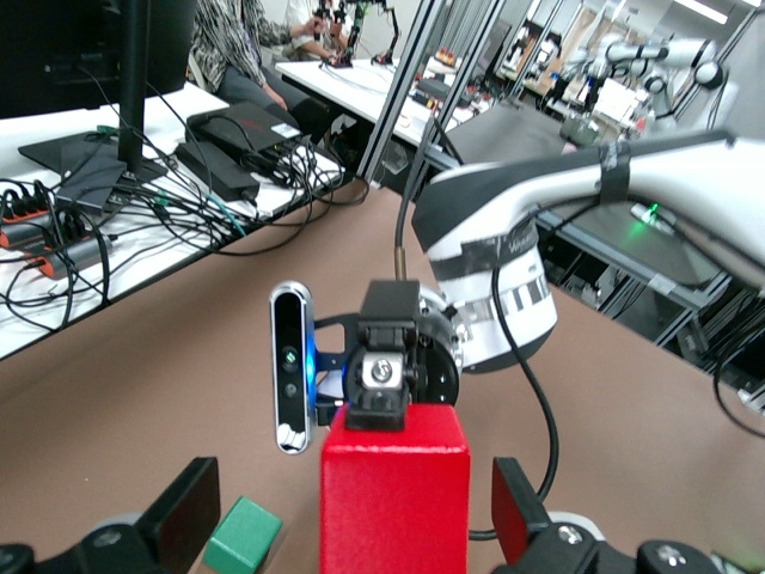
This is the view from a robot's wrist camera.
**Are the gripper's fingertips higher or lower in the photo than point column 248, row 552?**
In the photo, the gripper's fingertips appear higher than point column 248, row 552.

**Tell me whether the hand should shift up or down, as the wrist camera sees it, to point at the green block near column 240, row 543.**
Per the wrist feed, pointing the jaws at the green block near column 240, row 543 needs a move down.

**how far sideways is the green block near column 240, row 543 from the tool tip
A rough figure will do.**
Measured sideways from the fingers, the position of the green block near column 240, row 543 is 5 in left.

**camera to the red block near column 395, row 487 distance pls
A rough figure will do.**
Measured from the camera, the red block near column 395, row 487 is 7 in away.

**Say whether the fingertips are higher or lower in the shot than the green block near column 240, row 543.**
The fingertips are higher in the shot.

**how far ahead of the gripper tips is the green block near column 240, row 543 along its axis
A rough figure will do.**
Projected onto the approach axis, the distance from the fingertips to the green block near column 240, row 543 comes to 10 in.

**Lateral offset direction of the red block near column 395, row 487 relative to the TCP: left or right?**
The lateral correction needed for the red block near column 395, row 487 is to the right.

